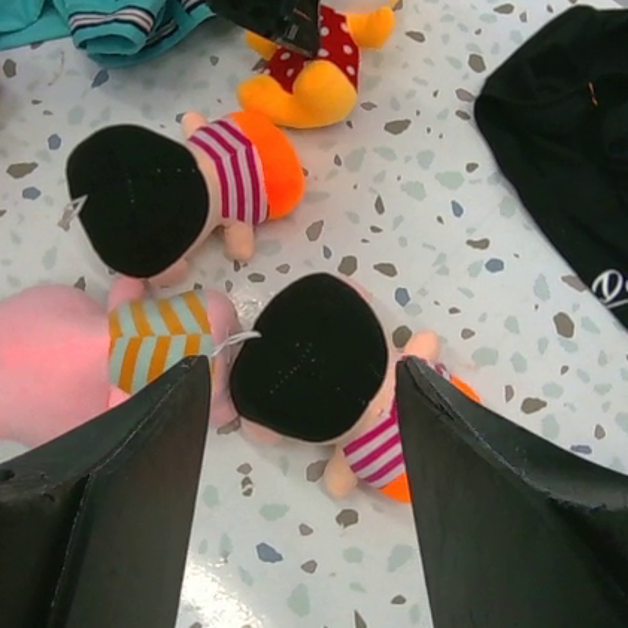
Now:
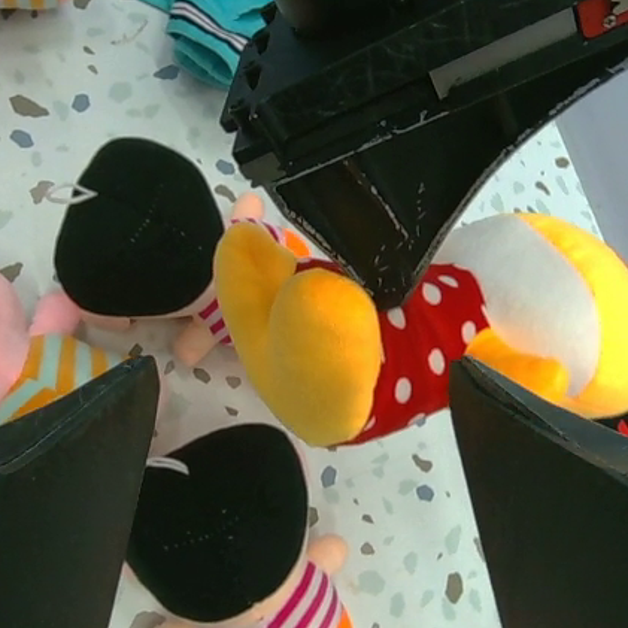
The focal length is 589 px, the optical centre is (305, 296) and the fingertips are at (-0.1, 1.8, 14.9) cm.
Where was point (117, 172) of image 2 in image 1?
[85, 167]
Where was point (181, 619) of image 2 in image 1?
[328, 445]
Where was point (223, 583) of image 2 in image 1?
[332, 397]
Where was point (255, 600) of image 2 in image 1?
[368, 398]
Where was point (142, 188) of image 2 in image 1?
[109, 164]
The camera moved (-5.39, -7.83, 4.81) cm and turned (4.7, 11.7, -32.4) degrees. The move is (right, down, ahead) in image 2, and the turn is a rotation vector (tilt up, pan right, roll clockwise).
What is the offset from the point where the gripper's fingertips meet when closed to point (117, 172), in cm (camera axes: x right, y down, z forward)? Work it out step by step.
In image 1: (85, 167)
Lens distortion: small
Corrected for the turn = (85, 167) rotated by (-4.7, -11.7, 32.4) degrees = (50, 68)
Shift in y = 68 - 172 = -104 px
Pixels from centre = 68 - 296 = -228 px
Depth = (focal length · move down - pixels from centre · move ahead) / shift = (589 · (-7.83) - (-228) · 4.81) / (-104) = (-4611.87 - (-1096.68)) / (-104) = -3515.19 / (-104) = 33.8 cm
Right of the camera = (x - centre x) · depth / focal length = (117 - 305) · 33.8 / 589 = -10.8 cm
Down from the camera = (y - centre y) · depth / focal length = (172 - 296) · 33.8 / 589 = -7.1 cm
Offset = (right, down, depth) - fingertips = (-10.8, -7.1, 33.8) - (-0.1, 1.8, 14.9) = (-10.7, -8.9, 18.9) cm
Is that point where the fingertips would close? no
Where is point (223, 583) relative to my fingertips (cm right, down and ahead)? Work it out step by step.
In image 1: (332, 397)
Lens distortion: small
Corrected for the turn = (332, 397) rotated by (-4.7, -11.7, 32.4) degrees = (142, 412)
Shift in y = 412 - 583 = -171 px
Pixels from centre = 412 - 296 = 116 px
Depth = (focal length · move down - pixels from centre · move ahead) / shift = (589 · (-7.83) - 116 · 4.81) / (-171) = (-4611.87 - 557.96) / (-171) = -5169.83 / (-171) = 30.2 cm
Right of the camera ≈ -4.3 cm
Down from the camera ≈ 14.9 cm
Offset = (right, down, depth) - fingertips = (-4.3, 14.9, 30.2) - (-0.1, 1.8, 14.9) = (-4.2, 13.1, 15.3) cm
Is that point where the fingertips would close? no
